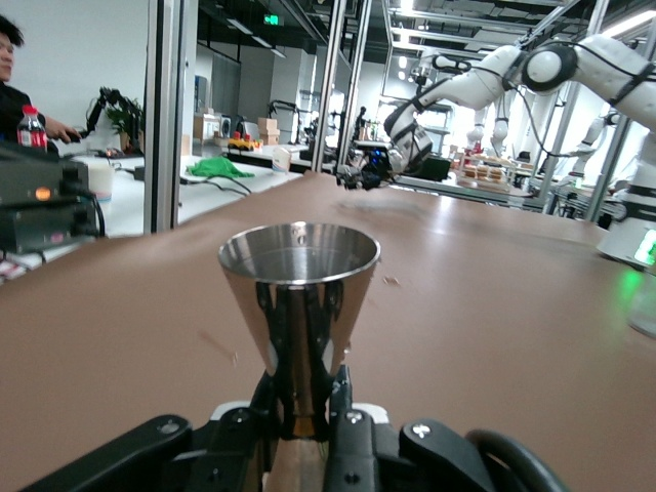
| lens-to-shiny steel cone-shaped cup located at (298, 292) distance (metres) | 0.10 |
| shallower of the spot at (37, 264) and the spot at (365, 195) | spot at (37, 264) |
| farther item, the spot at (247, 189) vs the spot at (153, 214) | spot at (247, 189) |
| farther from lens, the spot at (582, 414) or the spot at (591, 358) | spot at (591, 358) |
